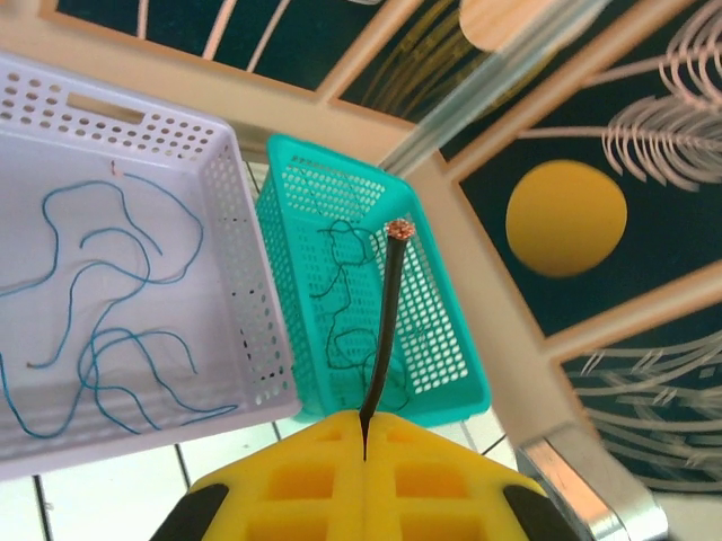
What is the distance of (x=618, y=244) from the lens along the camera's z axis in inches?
25.11

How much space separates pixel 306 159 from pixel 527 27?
1.345ft

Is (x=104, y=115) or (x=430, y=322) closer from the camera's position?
(x=104, y=115)

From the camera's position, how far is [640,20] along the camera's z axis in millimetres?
599

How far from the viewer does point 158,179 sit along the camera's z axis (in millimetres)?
505

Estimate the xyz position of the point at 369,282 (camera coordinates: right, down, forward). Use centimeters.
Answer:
(1.6, 1.4, 66.0)

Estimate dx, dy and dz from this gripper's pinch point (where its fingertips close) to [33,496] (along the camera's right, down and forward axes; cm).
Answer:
(-22.9, 12.2, 21.6)

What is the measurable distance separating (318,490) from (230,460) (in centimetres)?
38.2

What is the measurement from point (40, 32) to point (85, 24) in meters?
0.038

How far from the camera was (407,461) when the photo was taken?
71 millimetres

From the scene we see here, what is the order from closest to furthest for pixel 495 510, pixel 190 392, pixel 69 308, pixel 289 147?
pixel 495 510 → pixel 69 308 → pixel 190 392 → pixel 289 147

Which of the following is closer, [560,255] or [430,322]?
[430,322]

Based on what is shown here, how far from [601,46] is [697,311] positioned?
1.284ft

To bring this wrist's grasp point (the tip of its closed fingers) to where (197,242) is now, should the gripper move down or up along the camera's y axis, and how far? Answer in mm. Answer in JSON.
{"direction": "up", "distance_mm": 68}

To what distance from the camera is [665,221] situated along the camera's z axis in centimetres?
59.9

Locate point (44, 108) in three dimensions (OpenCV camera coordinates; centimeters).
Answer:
(-29.3, -15.3, 41.2)

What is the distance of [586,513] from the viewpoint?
0.133 metres

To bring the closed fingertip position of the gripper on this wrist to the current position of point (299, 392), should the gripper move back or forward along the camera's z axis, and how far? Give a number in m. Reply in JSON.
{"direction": "forward", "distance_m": 0.313}

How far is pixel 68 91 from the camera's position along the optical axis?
0.405m

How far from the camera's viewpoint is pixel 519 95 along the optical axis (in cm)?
71.7

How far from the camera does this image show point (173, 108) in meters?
0.466

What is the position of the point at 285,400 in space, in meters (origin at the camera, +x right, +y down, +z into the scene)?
(-0.065, 0.114, 0.396)

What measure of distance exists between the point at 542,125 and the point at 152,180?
57.1 centimetres

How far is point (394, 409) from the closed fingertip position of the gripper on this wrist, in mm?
493

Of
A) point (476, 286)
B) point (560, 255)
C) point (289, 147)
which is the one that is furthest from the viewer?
point (476, 286)

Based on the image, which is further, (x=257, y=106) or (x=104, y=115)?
(x=257, y=106)

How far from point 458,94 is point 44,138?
1.959 ft
